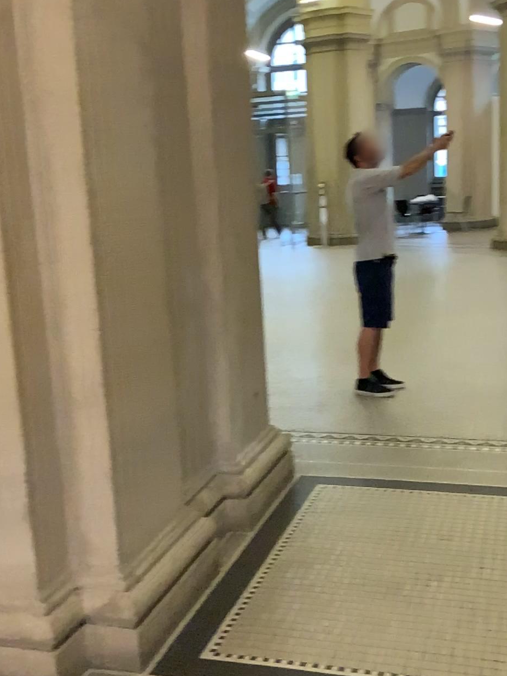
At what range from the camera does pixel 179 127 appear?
3422 mm

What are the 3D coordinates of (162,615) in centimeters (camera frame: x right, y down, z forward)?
(-31, 94, 295)

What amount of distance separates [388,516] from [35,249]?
1974mm

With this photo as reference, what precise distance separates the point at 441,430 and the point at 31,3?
3.22 m

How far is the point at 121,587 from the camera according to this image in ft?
9.21

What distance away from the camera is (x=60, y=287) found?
2624mm

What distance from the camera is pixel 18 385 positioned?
8.47 feet

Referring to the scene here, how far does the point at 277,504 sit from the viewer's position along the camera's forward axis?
4003 millimetres

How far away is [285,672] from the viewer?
8.66 feet

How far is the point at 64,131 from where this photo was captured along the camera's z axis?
8.40 feet

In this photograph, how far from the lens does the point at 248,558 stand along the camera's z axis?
345cm

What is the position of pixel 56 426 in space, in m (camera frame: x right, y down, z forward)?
(-0.61, 0.27, 2.69)

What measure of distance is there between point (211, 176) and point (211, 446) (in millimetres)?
1128

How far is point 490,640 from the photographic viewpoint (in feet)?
8.99

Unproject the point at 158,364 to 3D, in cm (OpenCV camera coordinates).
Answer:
(-33, 9, 306)
